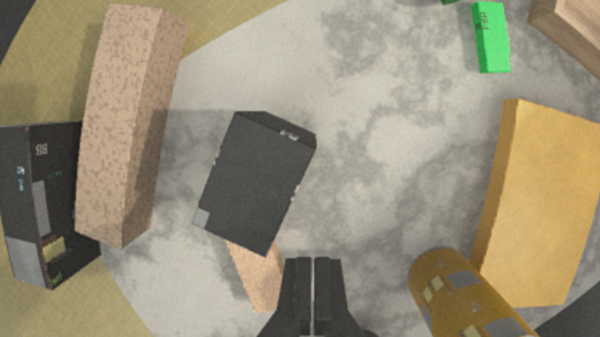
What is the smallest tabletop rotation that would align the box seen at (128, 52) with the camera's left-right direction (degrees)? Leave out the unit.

76

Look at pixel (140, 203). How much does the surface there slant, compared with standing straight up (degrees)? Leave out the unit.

0

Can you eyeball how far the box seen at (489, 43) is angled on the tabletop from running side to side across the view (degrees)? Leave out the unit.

83

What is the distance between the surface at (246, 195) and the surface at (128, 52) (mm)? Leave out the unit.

127

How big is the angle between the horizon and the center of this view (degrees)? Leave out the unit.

80

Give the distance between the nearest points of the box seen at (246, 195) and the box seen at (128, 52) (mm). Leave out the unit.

65

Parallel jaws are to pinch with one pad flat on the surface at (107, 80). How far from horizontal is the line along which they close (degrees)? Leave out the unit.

90

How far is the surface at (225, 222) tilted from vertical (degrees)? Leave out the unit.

90

